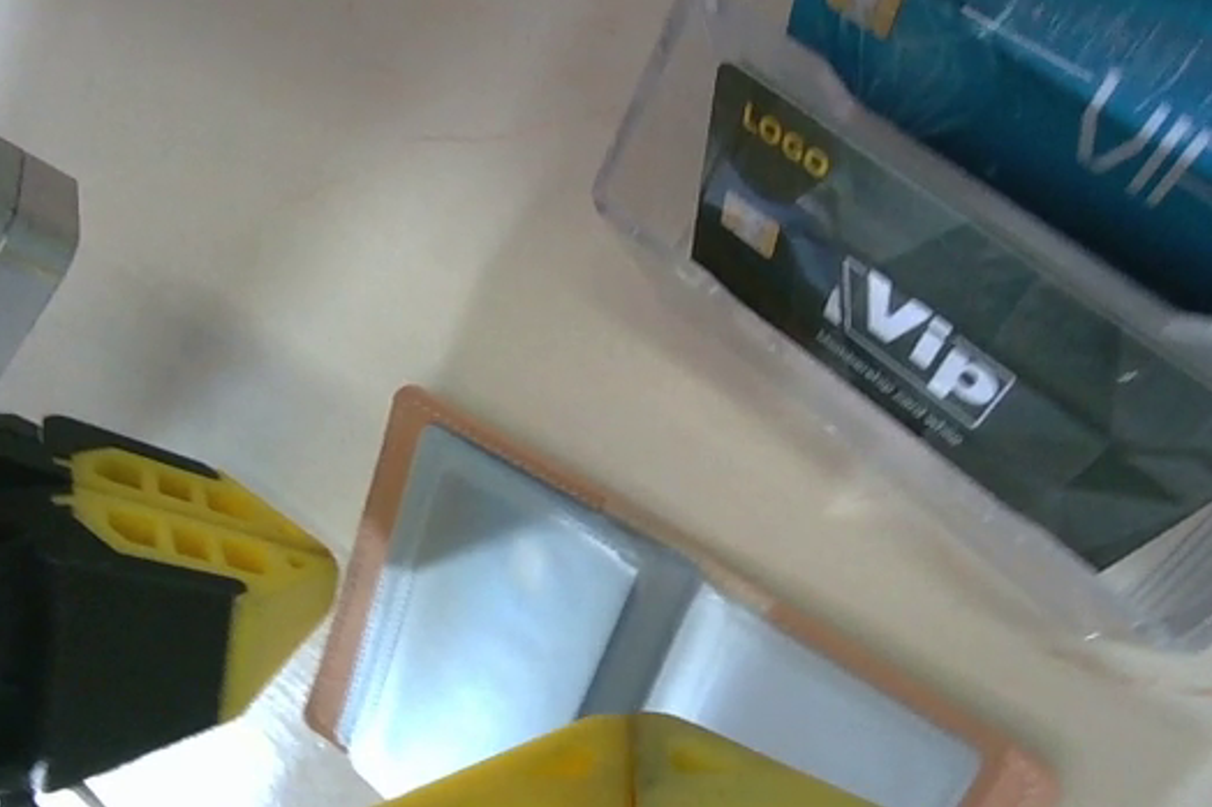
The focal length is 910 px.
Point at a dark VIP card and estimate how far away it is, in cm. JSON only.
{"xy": [1032, 391], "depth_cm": 12.7}
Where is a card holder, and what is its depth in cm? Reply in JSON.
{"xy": [519, 604], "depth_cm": 20.2}
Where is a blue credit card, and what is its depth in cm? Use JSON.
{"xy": [1141, 77], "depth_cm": 10.5}
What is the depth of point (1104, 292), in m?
0.112
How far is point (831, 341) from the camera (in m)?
0.149
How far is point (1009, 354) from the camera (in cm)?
12.6
